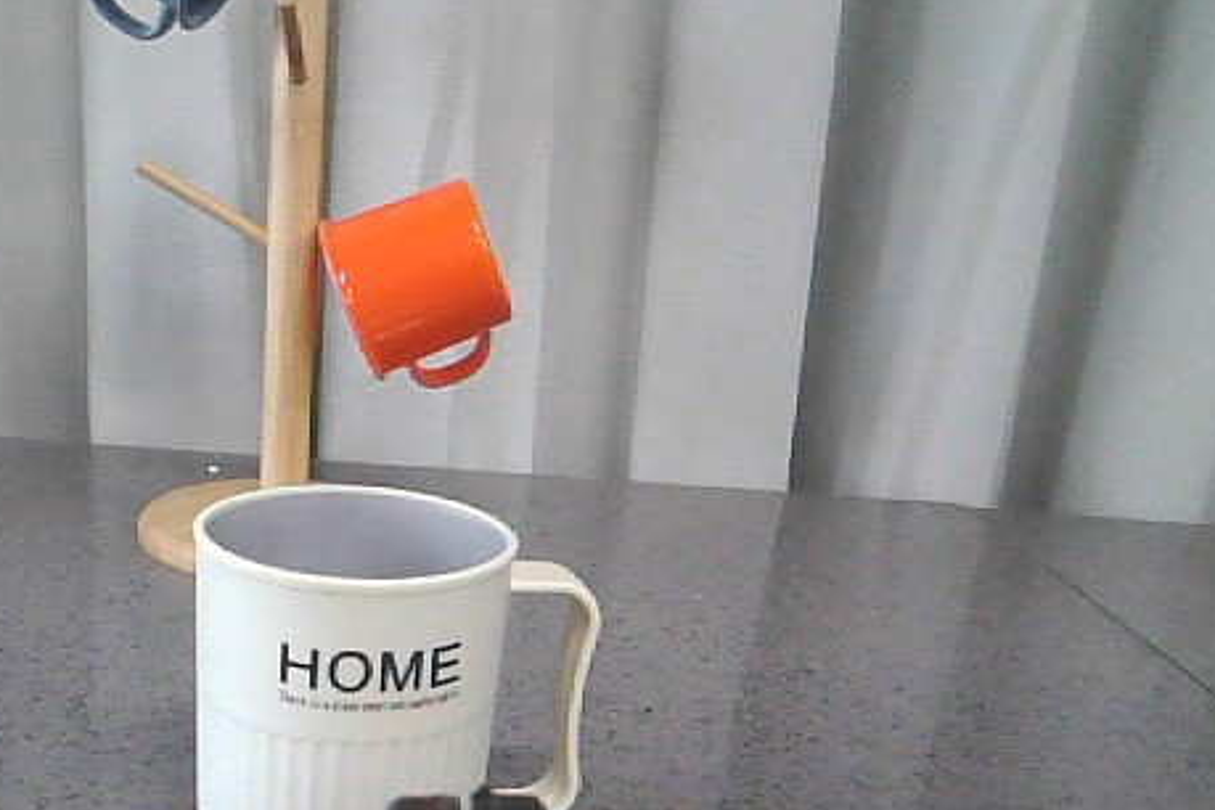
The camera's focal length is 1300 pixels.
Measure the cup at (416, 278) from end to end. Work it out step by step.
Actual size ≈ 8.9 cm
Edges: (390, 205), (454, 382)
Apparent size = √((454 - 390)² + (382 - 205)²) = 188 px
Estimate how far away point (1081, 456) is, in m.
0.792
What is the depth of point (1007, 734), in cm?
48.0
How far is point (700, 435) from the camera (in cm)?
76.4
